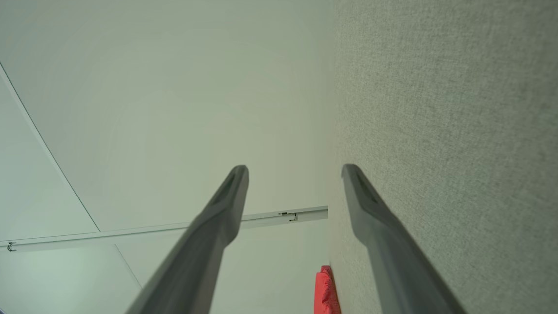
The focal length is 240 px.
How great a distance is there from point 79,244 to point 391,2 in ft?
3.110

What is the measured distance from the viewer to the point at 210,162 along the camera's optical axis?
62.4 centimetres

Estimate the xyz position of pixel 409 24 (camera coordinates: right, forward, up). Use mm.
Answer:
(80, 141, 81)

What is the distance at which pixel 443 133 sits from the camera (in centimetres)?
13.1

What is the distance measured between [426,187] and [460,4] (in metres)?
0.103

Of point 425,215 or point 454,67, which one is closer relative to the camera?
point 454,67

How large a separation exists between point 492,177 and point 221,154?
1.854 feet

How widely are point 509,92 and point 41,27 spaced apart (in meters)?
0.739

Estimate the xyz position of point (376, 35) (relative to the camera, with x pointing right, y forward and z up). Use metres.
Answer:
(0.075, 0.180, 0.093)

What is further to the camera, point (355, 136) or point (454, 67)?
point (355, 136)

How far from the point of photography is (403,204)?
0.582ft

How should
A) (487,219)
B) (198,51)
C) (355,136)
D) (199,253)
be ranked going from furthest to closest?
(198,51)
(355,136)
(487,219)
(199,253)

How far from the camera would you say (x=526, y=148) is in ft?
0.303

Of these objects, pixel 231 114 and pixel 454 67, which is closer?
pixel 454 67

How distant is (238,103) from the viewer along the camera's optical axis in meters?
0.585

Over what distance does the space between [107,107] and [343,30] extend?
1.810 feet

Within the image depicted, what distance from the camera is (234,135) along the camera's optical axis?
0.602 m

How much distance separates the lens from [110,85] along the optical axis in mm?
534

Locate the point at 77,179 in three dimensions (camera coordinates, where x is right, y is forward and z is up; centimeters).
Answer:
(-52.2, 63.1, -5.8)

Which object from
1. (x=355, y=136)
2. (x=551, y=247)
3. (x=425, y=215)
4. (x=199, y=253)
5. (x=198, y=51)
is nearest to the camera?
(x=199, y=253)

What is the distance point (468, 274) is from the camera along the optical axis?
13.3cm

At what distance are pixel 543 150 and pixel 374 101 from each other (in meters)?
0.121

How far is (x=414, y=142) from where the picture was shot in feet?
0.507
